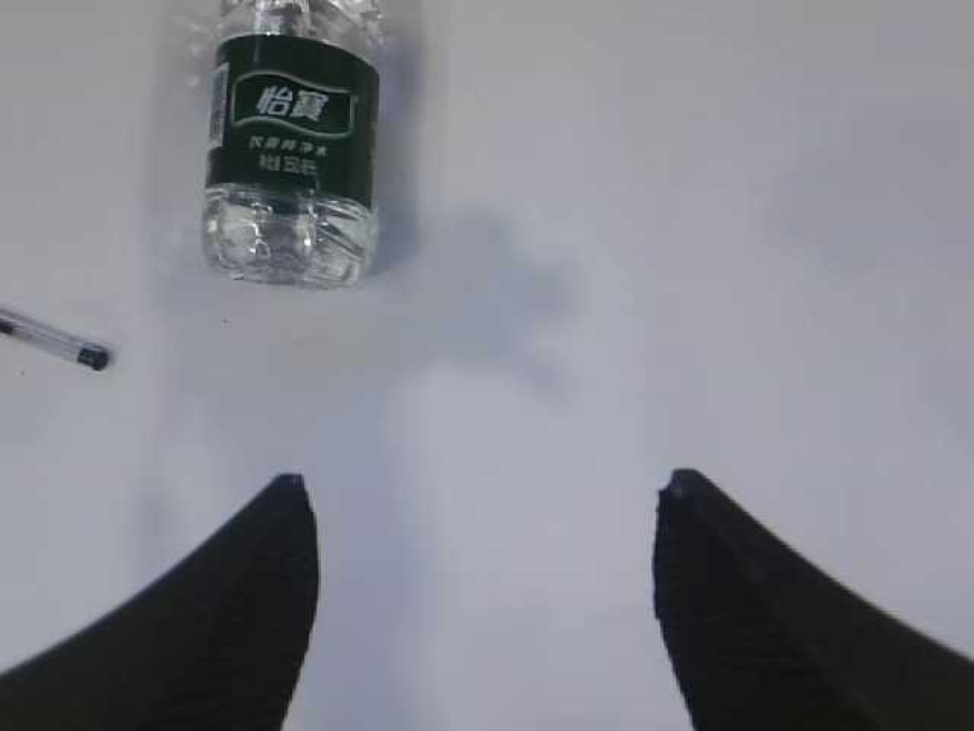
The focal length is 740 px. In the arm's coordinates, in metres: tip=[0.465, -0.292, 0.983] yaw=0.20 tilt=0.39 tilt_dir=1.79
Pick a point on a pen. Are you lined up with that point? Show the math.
Pen: at (22, 328)
Spot straight below the gripper: (478, 378)
Offset right in the image ≈ -0.192 m
Offset up in the image ≈ 0.021 m
Image right, in the arm's axes = (cos(yaw), sin(yaw)) = (cos(0.20), sin(0.20)) = (0.980, 0.199)
Image up, in the arm's axes = (-sin(yaw), cos(yaw)) = (-0.199, 0.980)
Move = offset right * image right + offset up * image up = -0.192 * (0.980, 0.199) + 0.021 * (-0.199, 0.980) = (-0.192, -0.018) m
Goal = tip + move = (0.465, -0.292) + (-0.192, -0.018) = (0.273, -0.310) m
Length of the move = sqrt((-0.192)^2 + (-0.018)^2) = 0.193 m
Lined up (within 0.02 m)? 0.193 >= 0.02, so no
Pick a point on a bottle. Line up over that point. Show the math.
Bottle: at (289, 220)
Spot straight below the gripper: (478, 378)
Offset right in the image ≈ -0.068 m
Offset up in the image ≈ 0.062 m
Image right, in the arm's axes = (cos(yaw), sin(yaw)) = (cos(0.20), sin(0.20)) = (0.980, 0.199)
Image up, in the arm's axes = (-sin(yaw), cos(yaw)) = (-0.199, 0.980)
Move = offset right * image right + offset up * image up = -0.068 * (0.980, 0.199) + 0.062 * (-0.199, 0.980) = (-0.079, 0.047) m
Goal = tip + move = (0.465, -0.292) + (-0.079, 0.047) = (0.386, -0.245) m
Length of the move = sqrt((-0.079)^2 + 0.047^2) = 0.092 m
Lined up to begin with (within 0.02 m)? 0.092 >= 0.02, so no
